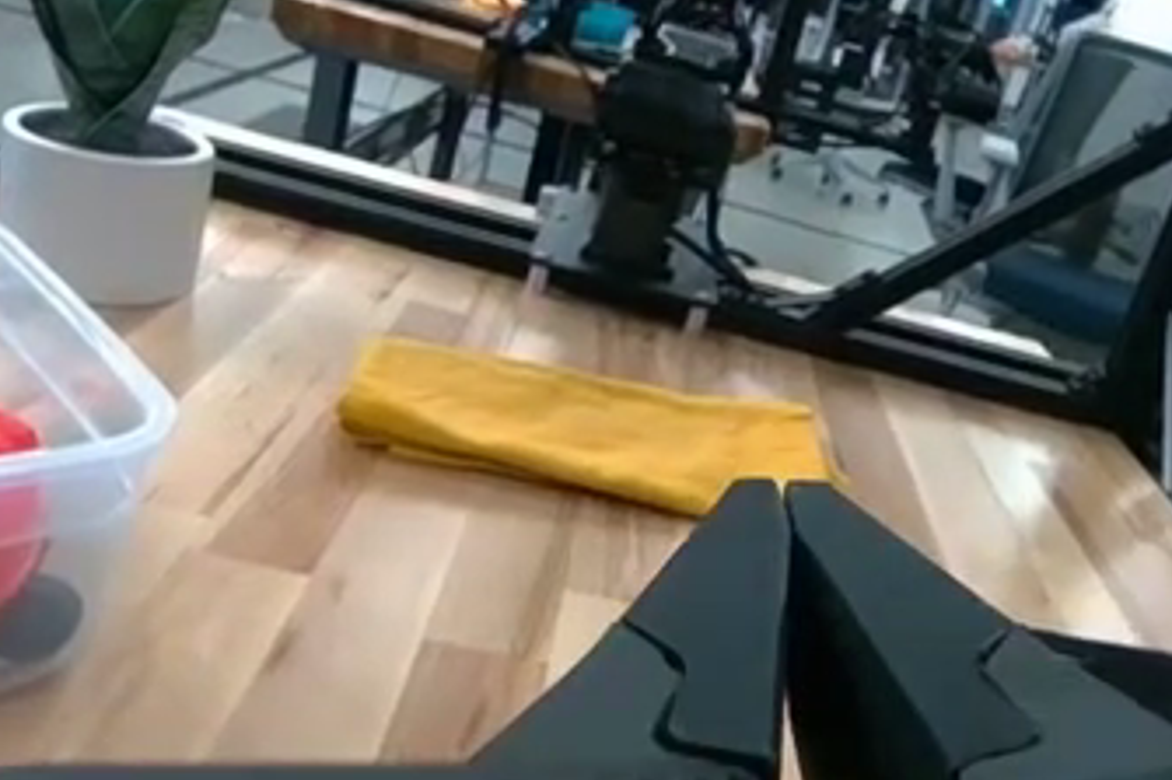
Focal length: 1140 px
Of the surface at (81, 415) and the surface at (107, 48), the surface at (107, 48) is higher.
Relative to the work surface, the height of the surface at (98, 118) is 0.09m.
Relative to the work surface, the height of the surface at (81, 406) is 0.07m.
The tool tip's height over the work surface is 0.19m.
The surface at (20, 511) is 0.07m above the work surface.
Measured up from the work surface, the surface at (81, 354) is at 0.08m.
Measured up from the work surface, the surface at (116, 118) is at 0.09m.
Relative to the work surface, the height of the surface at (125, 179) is 0.07m.
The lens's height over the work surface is 0.24m.
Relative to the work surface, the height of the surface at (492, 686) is 0.00m.
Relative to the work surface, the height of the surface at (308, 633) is 0.00m.
